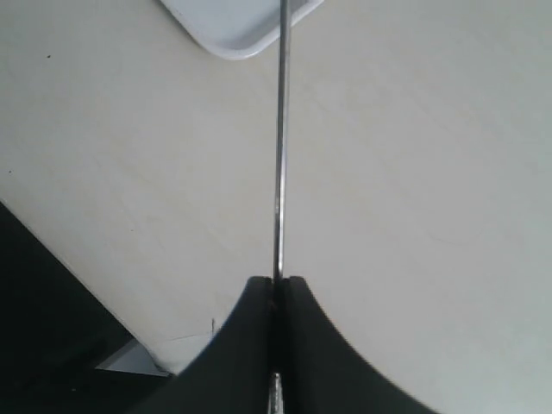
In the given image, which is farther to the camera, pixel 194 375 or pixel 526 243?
pixel 526 243

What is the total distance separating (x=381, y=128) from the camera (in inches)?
12.60

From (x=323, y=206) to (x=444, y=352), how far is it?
13.3 centimetres

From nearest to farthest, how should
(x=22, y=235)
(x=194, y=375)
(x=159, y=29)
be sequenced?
(x=194, y=375), (x=22, y=235), (x=159, y=29)

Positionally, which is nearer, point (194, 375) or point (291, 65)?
point (194, 375)

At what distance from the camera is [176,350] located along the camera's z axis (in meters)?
0.283

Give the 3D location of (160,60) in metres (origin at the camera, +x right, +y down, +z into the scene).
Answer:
(-0.082, -0.093, 0.307)

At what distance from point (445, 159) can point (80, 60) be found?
27.4 centimetres

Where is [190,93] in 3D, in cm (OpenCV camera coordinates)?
(-6.1, -6.9, 30.7)

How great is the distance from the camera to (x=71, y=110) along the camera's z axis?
0.969ft

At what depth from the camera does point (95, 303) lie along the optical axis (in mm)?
282

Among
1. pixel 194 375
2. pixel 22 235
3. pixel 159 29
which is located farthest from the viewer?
pixel 159 29

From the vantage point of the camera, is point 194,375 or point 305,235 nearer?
point 194,375

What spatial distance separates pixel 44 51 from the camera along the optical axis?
0.299 metres

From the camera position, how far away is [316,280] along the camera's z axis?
29.9 cm

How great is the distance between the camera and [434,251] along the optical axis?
312 mm

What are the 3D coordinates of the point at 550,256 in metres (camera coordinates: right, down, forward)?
(0.207, 0.050, 0.322)

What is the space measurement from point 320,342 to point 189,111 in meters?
0.248

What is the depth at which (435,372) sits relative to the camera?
0.300 meters

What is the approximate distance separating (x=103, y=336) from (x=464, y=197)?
0.273 meters

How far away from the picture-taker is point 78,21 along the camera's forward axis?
0.304 meters

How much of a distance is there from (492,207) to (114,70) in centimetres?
29.4

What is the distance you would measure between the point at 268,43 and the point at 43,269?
219mm
